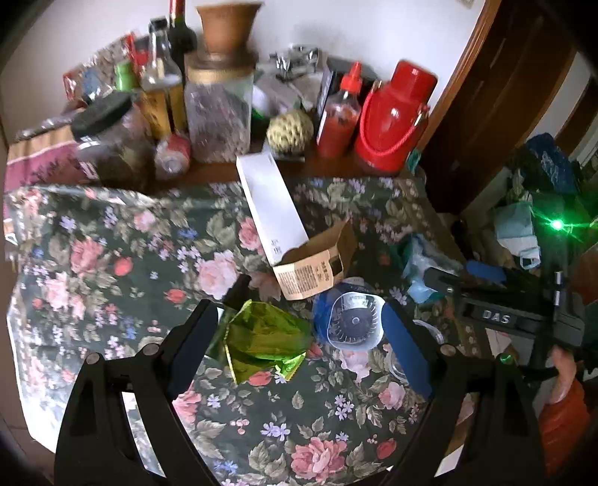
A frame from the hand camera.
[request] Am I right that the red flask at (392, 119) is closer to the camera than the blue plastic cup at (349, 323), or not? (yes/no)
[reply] No
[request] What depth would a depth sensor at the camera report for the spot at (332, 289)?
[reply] Approximately 0.211 meters.
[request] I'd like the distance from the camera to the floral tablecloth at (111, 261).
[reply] Somewhere near 0.217 meters.
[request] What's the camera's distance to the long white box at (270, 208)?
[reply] I'd estimate 0.265 meters.
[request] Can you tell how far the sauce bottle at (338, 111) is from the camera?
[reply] Roughly 0.303 meters.
